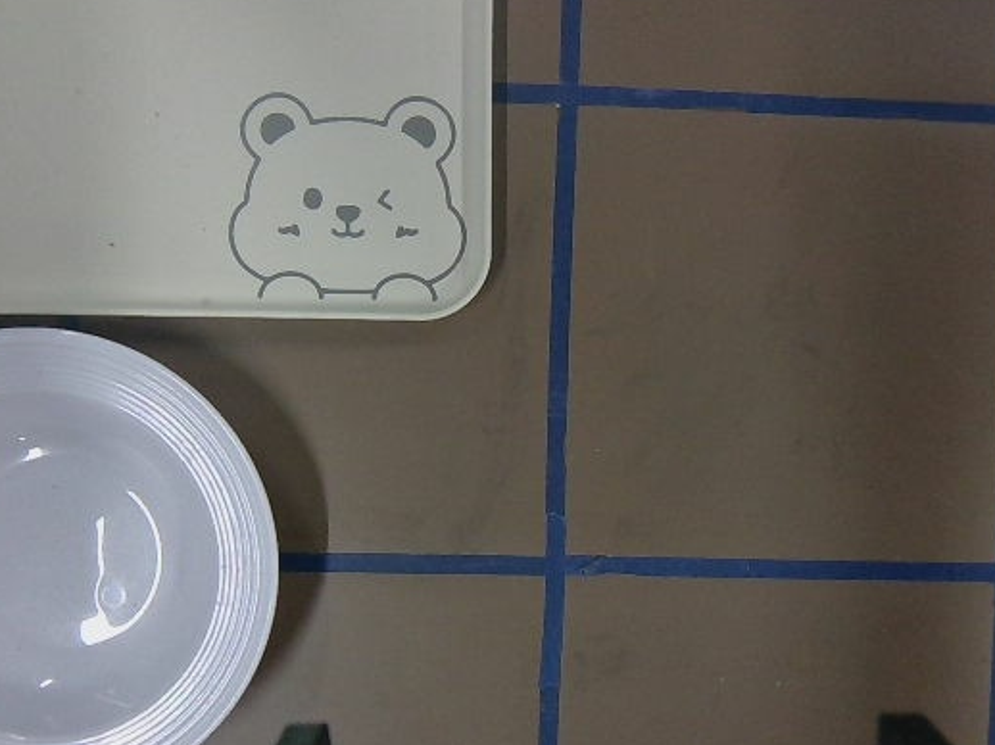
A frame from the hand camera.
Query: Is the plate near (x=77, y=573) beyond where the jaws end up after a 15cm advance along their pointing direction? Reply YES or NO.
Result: YES
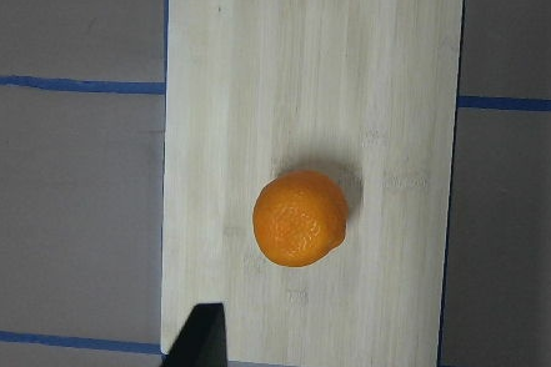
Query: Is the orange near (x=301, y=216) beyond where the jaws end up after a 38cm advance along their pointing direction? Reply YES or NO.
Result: NO
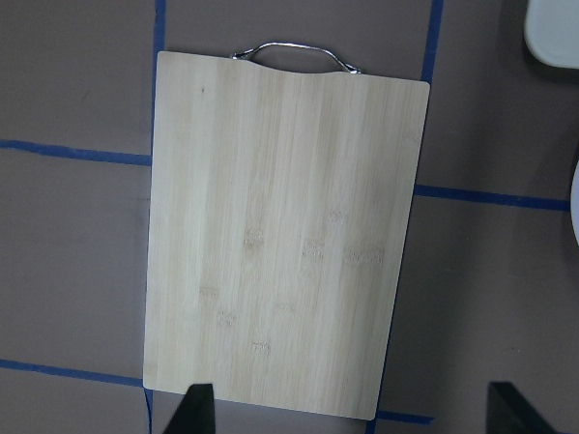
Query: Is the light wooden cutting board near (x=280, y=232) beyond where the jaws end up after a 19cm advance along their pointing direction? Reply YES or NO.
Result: YES
